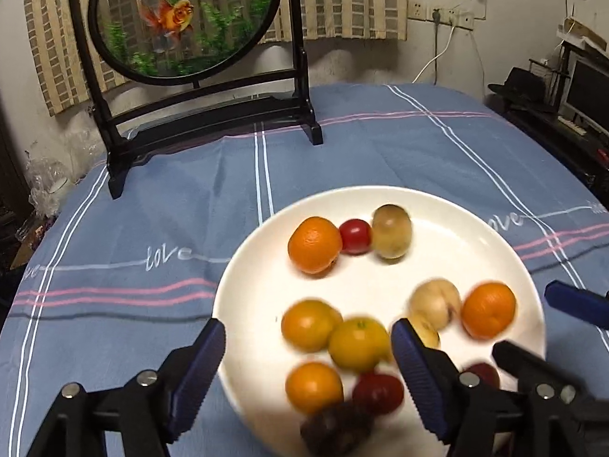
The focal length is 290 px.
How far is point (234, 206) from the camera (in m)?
0.321
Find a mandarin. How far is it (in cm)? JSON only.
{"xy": [316, 242], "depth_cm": 21.5}
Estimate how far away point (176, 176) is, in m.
0.376
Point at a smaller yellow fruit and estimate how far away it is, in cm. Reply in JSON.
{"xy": [359, 343], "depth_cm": 15.7}
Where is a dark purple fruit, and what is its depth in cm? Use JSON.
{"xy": [339, 427], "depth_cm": 12.5}
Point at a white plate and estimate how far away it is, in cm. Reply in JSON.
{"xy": [455, 247], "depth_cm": 24.5}
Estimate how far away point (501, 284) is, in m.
0.173
